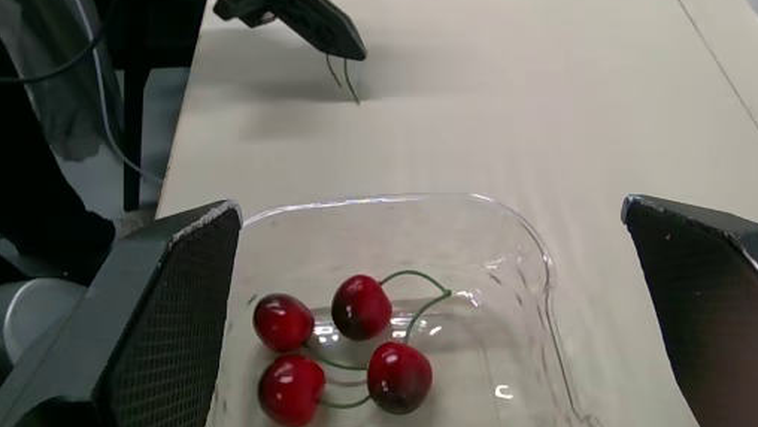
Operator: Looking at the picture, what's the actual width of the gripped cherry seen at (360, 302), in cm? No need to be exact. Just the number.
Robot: 3
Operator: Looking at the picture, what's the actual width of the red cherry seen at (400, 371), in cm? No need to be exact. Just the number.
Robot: 3
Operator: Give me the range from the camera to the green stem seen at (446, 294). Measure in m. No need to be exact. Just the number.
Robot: 0.31
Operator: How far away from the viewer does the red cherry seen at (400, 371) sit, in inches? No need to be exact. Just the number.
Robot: 10
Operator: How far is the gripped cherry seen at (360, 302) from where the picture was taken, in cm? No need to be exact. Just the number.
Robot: 28
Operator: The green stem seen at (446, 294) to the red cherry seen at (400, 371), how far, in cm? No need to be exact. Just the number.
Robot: 6
